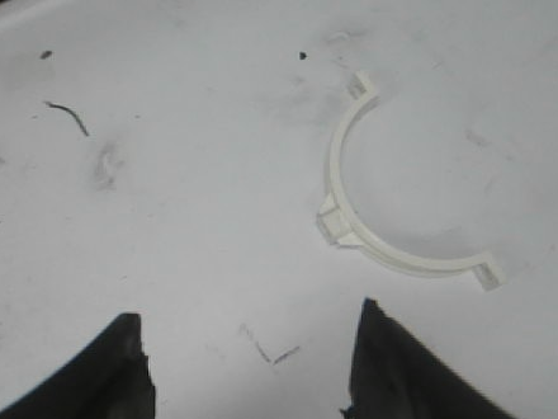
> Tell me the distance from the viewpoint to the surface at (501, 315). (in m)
0.362 m.
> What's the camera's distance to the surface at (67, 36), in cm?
39.7 cm or so.
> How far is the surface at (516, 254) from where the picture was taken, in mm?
Around 374 mm.
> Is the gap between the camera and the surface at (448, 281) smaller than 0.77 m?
yep
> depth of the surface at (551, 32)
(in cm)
Roughly 42.7 cm.
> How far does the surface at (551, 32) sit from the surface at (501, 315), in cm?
It's about 19.8 cm.
